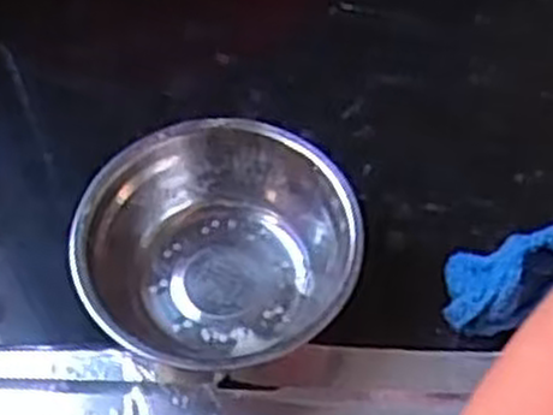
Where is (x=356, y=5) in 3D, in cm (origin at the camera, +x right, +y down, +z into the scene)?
(5.6, -14.3, 69.7)

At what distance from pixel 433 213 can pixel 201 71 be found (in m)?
0.189

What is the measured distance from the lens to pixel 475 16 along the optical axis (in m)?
0.691

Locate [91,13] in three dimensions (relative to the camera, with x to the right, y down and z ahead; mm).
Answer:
(-134, -140, 695)

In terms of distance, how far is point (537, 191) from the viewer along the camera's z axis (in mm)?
608

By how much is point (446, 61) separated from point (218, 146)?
0.617 feet

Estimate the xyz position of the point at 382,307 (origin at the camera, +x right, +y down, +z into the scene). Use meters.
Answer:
(0.062, 0.059, 0.572)

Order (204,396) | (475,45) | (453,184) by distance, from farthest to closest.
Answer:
(475,45), (453,184), (204,396)

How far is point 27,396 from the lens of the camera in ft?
1.773

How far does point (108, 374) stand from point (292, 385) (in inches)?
4.17

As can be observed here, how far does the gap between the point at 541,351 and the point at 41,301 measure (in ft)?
1.118

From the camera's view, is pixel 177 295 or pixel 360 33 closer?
pixel 177 295

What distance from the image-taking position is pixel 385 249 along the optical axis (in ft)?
1.942

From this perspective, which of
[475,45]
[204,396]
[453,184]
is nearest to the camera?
[204,396]

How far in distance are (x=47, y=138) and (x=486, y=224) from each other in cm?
28.6

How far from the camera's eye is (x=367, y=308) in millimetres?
572

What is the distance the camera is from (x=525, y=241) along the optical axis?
1.748 feet

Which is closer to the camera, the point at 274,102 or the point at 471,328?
the point at 471,328

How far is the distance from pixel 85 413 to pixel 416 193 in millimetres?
243

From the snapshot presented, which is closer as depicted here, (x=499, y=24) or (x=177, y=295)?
(x=177, y=295)

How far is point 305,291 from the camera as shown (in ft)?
1.854

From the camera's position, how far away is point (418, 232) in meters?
0.595

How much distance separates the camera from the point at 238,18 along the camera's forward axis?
2.279 ft
